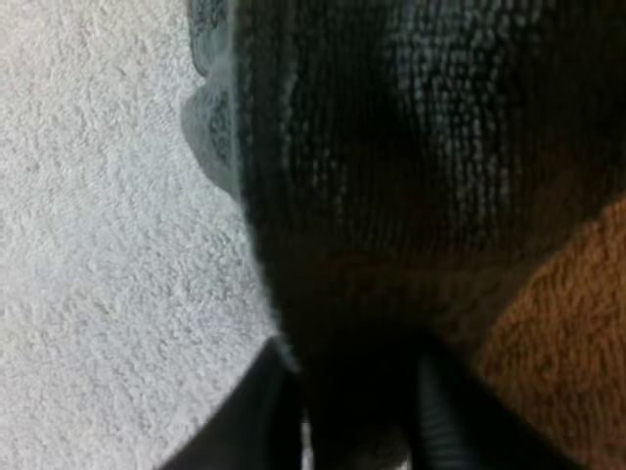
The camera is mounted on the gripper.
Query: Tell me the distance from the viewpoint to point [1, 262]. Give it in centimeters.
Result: 22.6 centimeters
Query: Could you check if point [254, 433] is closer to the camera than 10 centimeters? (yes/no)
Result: yes
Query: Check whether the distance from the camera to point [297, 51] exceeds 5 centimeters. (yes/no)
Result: yes
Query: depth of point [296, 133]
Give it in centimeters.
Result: 8.4 centimeters
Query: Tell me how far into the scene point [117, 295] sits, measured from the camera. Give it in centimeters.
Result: 19.9 centimeters
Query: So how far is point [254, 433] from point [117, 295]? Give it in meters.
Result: 0.136 meters
